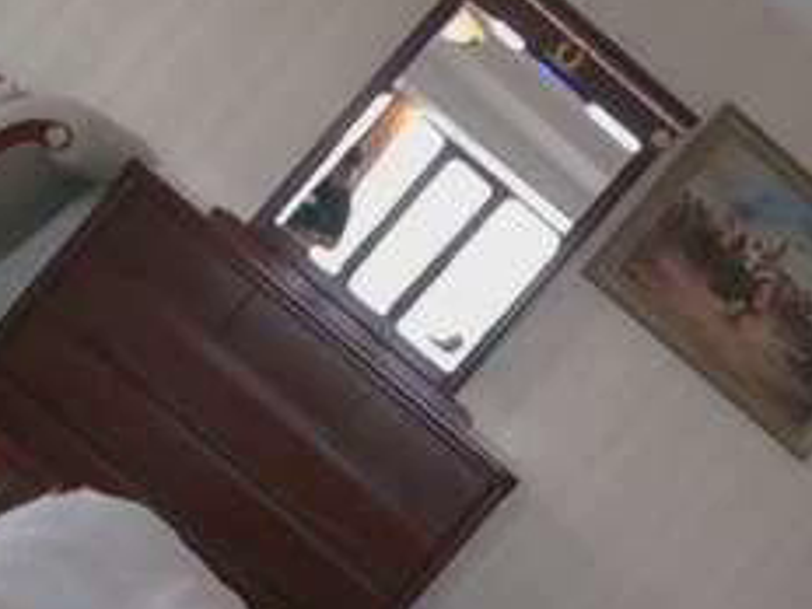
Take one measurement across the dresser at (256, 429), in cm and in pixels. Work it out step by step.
True span ≈ 115.3 cm
Endpoints: (53, 262), (434, 576)
Span in the image = √((434 − 53)² + (576 − 262)²) = 494 px
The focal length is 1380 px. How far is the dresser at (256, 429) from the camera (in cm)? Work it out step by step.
Distance from the camera = focal length × true span / span in the image = 1380 × 115.3 / 494 = 322.1 cm
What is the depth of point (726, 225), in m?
3.749
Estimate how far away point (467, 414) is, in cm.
370.4
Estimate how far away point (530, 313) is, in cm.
372.7
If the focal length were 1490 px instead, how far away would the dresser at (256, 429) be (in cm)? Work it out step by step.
Distance from the camera = focal length × true span / span in the image = 1490 × 115.3 / 494 = 347.8 cm
